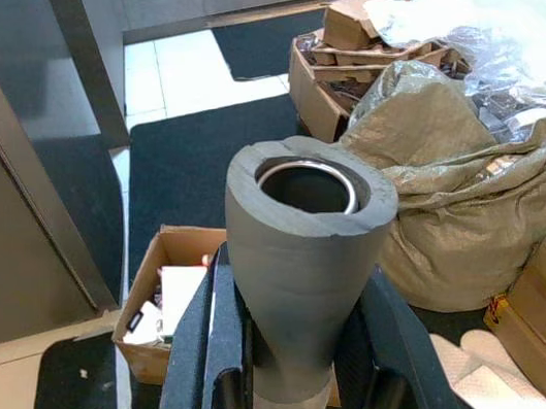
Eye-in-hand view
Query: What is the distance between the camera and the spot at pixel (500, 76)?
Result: The depth is 37.5 inches.
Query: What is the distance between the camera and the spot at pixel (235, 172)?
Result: The depth is 2.8 inches.
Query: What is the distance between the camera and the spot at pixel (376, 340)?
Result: The depth is 2.8 inches.
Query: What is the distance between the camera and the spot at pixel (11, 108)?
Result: The depth is 26.2 inches.
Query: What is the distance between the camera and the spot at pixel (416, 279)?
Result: The depth is 35.5 inches.
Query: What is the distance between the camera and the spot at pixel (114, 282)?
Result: The depth is 41.6 inches.
